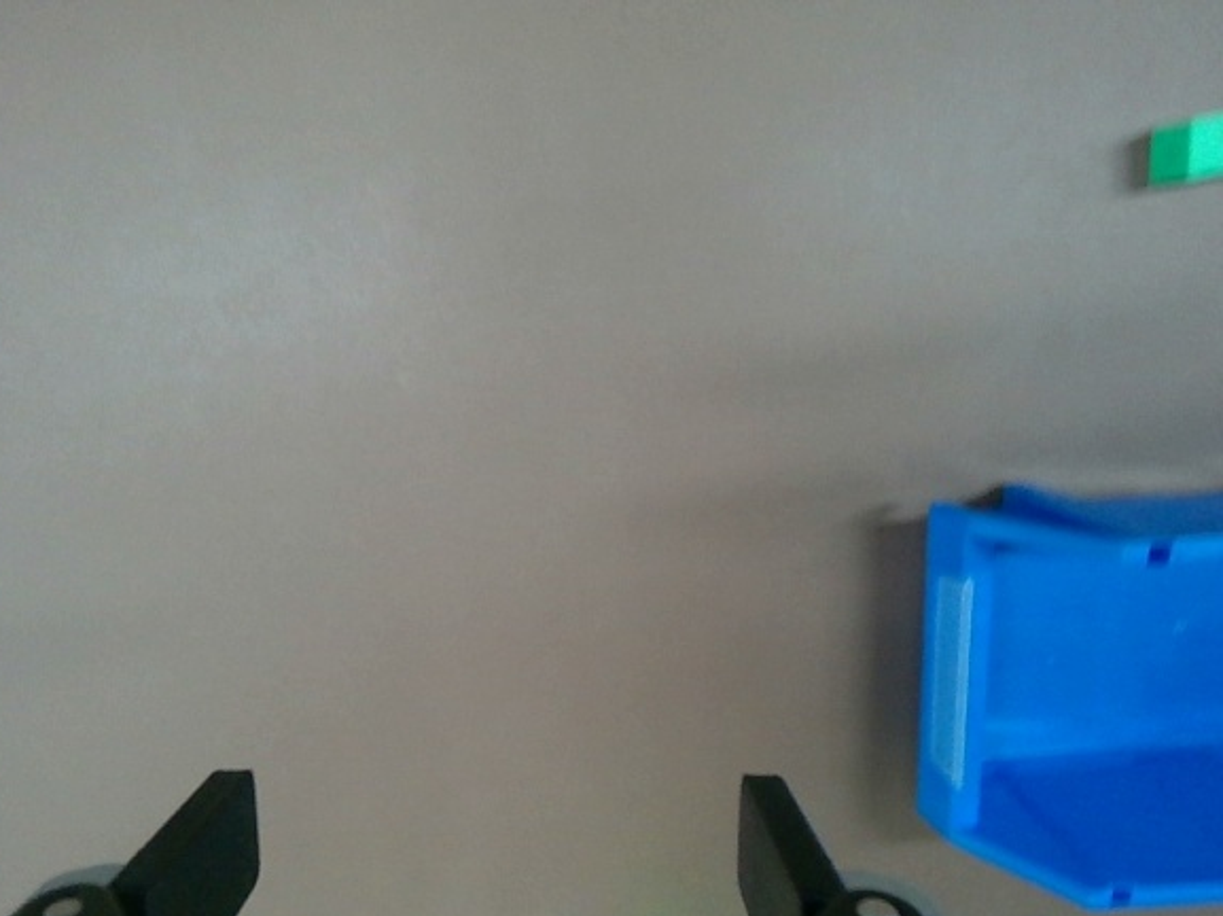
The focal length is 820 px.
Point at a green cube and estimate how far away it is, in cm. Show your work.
Location: (1185, 149)
Edges: (1185, 121), (1185, 183)
Apparent size = 183 - 121 = 62 px
Real size ≈ 3.8 cm
Depth = focal length × real size / apparent size = 820 × 3.8 / 62 = 50.3 cm
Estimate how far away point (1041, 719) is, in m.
0.63
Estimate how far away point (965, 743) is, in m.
0.56
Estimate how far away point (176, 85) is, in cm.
53.1
